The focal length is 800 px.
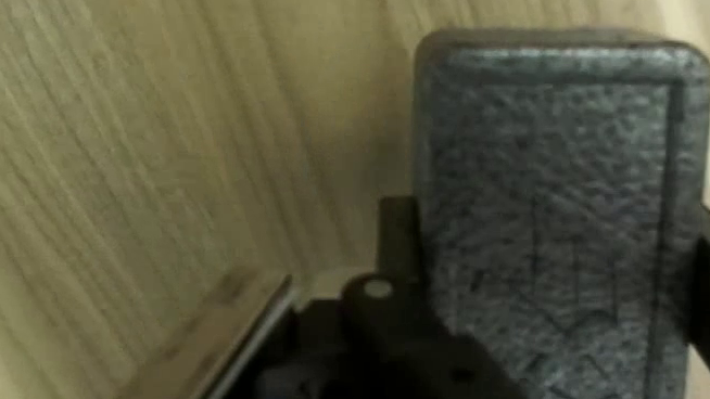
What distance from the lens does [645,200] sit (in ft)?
0.460

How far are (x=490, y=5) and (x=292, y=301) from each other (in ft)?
0.490

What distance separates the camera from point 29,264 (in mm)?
299

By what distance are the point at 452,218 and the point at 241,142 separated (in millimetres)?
140

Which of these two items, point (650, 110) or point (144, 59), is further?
point (144, 59)

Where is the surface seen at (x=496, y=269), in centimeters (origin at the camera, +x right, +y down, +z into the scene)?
(2.6, 1.3, 14.5)

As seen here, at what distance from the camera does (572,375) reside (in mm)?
149

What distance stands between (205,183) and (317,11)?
7.2 centimetres

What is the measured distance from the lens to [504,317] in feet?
0.483

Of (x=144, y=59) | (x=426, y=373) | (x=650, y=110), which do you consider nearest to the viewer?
(x=426, y=373)

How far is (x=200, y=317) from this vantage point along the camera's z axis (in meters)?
0.117

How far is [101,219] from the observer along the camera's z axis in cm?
28.8

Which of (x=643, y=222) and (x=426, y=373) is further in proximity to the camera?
(x=643, y=222)

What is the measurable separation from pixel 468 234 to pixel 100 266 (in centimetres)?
18.8

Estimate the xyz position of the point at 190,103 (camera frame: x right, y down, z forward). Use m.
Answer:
(-0.054, -0.032, 0.268)

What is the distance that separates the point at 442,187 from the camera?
142 millimetres

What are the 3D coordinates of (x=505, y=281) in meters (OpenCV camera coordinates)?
(0.028, 0.015, 0.145)

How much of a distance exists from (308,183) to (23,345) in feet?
0.429

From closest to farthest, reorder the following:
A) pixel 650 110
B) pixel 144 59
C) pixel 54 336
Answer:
pixel 650 110
pixel 144 59
pixel 54 336

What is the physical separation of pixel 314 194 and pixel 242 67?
0.048 m

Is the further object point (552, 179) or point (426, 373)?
point (552, 179)

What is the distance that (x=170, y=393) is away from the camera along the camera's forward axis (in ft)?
0.332

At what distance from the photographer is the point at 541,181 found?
141 mm
